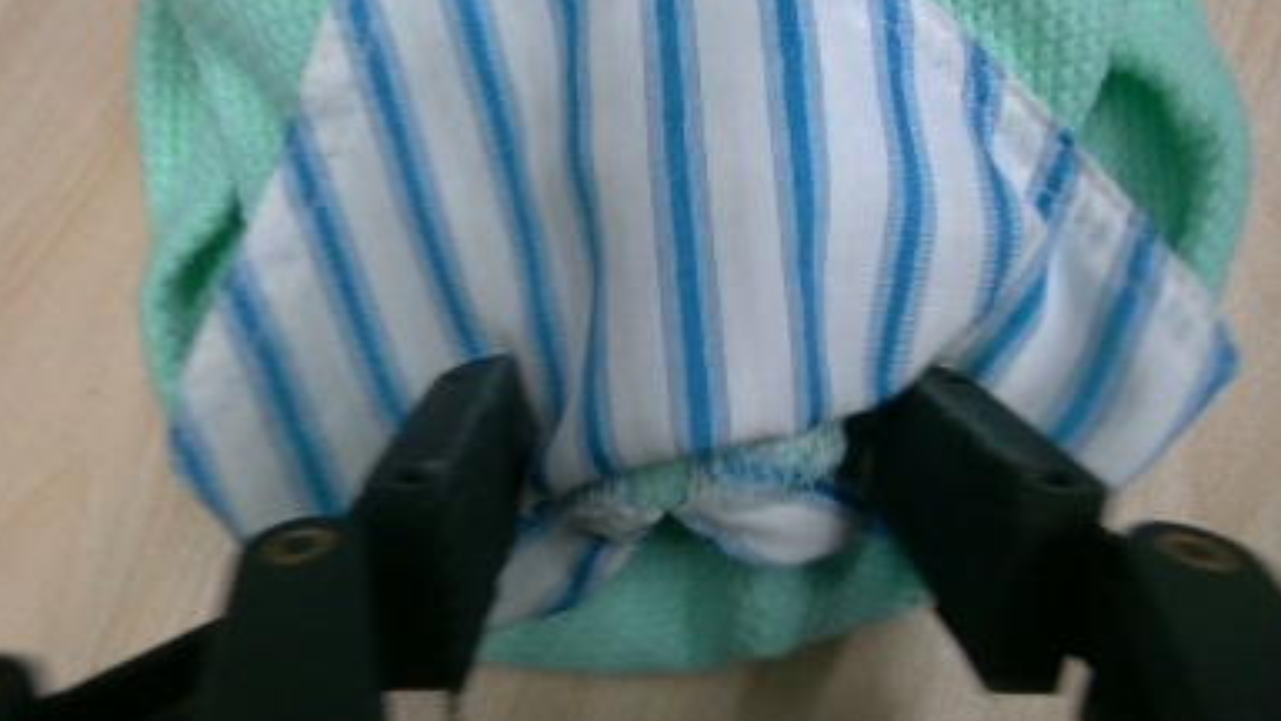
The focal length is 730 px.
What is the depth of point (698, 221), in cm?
8.0
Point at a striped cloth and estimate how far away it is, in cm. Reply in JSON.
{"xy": [688, 181], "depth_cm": 8.0}
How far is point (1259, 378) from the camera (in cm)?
11.2
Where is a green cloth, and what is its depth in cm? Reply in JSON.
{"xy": [1099, 31], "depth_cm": 8.6}
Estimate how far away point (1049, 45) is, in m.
0.086
